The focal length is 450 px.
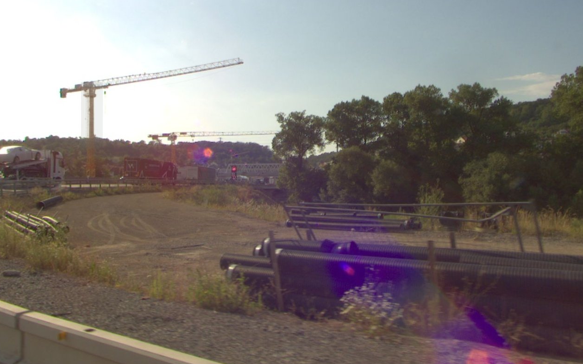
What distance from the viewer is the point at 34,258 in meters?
8.70

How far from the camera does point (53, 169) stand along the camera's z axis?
47.4m

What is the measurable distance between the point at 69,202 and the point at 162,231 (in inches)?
635

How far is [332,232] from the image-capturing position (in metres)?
19.6

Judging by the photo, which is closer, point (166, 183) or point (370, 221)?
point (370, 221)

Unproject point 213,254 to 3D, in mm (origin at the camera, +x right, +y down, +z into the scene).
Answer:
(-2343, 2073, 13359)

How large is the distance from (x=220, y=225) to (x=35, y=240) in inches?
525

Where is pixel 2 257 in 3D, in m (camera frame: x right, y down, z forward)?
(-6.31, 1.58, 9.57)

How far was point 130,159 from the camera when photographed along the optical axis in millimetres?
68260

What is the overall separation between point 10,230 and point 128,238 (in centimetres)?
626

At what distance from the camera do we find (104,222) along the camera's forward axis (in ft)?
73.9

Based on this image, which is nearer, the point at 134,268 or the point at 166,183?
the point at 134,268

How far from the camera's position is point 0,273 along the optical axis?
7867 millimetres

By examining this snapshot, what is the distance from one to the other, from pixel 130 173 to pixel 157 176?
22.8 ft

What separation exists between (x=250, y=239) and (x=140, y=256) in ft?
16.2

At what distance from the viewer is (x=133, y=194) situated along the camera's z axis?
4545cm

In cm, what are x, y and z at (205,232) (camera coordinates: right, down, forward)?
(-396, 223, 2063)

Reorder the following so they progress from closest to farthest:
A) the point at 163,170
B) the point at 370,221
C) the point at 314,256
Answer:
the point at 314,256, the point at 370,221, the point at 163,170

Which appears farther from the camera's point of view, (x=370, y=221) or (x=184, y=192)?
(x=184, y=192)

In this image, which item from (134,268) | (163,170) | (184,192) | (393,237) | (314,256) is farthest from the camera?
(163,170)

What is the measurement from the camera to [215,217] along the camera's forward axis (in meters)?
26.8

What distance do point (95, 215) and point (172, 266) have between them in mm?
15831

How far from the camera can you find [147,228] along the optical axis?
2114 centimetres
